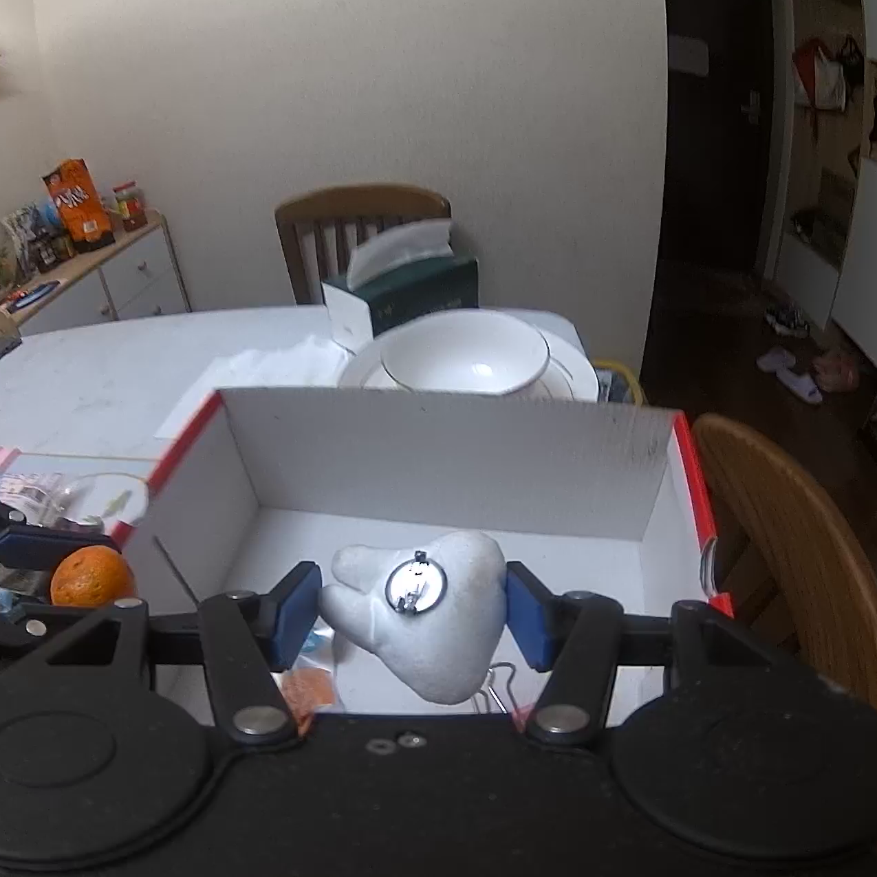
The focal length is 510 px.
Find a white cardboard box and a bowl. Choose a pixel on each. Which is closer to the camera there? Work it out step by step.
White cardboard box: pixel (590, 493), depth ≈ 29.5 cm
Bowl: pixel (460, 350), depth ≈ 37.9 cm
Compare the depths: 29.5 < 37.9
Answer: white cardboard box
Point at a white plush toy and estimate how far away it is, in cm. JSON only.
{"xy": [433, 624], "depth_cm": 12.7}
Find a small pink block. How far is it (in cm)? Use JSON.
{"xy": [2, 456], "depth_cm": 45.5}
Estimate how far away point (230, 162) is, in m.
1.08
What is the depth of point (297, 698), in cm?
24.2
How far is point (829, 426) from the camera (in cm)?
142.8
